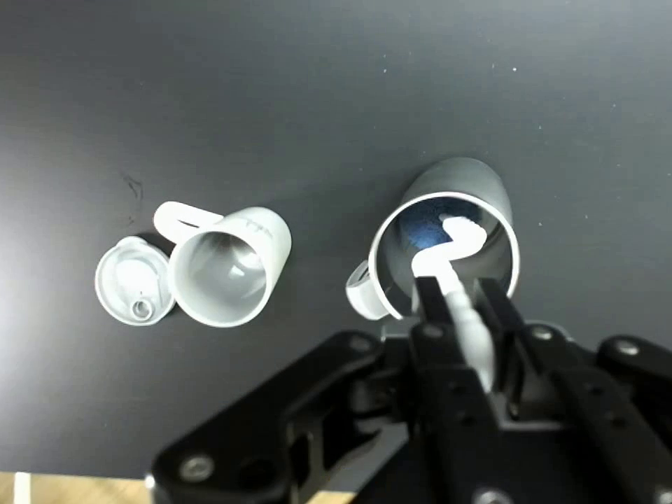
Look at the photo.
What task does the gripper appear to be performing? Cleaning a mug with a brush
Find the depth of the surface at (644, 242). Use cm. about 50.5 cm
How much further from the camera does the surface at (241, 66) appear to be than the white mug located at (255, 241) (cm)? about 7.7 cm
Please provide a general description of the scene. Two mugs and a small, round, pale item rest on a dark surface. A black gripper in the foreground holds a white tool that reaches into the mug on the right. A strip of a lighter brown surface is visible at the bottom edge.
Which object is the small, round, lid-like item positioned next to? The small, round, lid-like item is next to the smaller white mug on the left.
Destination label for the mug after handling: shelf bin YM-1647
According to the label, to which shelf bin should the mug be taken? The mug should be taken to shelf bin YM-1647.
